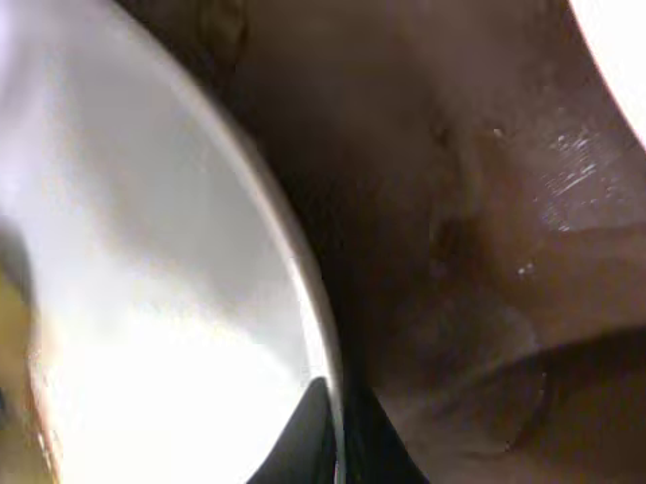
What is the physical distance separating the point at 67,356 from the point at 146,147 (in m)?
0.077

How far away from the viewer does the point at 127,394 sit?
13.0 centimetres

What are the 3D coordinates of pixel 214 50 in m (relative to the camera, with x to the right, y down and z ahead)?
(-0.023, -0.040, 0.092)

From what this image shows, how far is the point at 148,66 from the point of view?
0.095 m

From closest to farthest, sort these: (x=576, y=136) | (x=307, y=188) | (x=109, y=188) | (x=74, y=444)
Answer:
(x=576, y=136) < (x=307, y=188) < (x=109, y=188) < (x=74, y=444)

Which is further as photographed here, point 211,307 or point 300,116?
point 211,307

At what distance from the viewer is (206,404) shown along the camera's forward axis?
0.117 m

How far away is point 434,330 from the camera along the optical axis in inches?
3.48

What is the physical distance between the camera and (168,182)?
10.3 centimetres

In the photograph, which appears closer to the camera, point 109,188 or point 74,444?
point 109,188

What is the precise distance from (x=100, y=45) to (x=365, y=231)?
7.2cm

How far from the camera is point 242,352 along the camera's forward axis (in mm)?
107

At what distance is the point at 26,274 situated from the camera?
13.6cm

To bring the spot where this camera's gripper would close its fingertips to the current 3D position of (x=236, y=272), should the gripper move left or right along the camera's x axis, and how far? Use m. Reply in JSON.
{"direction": "left", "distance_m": 0.023}

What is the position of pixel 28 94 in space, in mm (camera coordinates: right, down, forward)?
(-73, -37, 111)

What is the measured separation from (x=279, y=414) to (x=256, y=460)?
16mm

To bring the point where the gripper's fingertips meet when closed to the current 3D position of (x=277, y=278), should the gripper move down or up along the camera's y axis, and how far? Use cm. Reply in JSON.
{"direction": "up", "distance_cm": 2.6}

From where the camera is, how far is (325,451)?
6.6cm

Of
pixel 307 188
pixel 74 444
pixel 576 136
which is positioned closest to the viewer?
pixel 576 136

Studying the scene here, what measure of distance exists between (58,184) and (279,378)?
7.9 cm

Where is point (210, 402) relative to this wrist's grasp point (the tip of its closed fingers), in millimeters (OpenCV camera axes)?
(-33, 8, 21)

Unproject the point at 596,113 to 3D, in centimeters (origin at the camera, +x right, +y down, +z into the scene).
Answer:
(4.3, -2.0, 6.7)

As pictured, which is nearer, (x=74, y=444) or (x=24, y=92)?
(x=24, y=92)

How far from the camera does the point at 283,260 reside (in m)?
0.095

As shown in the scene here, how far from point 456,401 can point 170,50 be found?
0.097 metres

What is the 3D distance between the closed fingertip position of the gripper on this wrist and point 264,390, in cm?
2.1

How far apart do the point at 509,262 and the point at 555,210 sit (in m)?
0.012
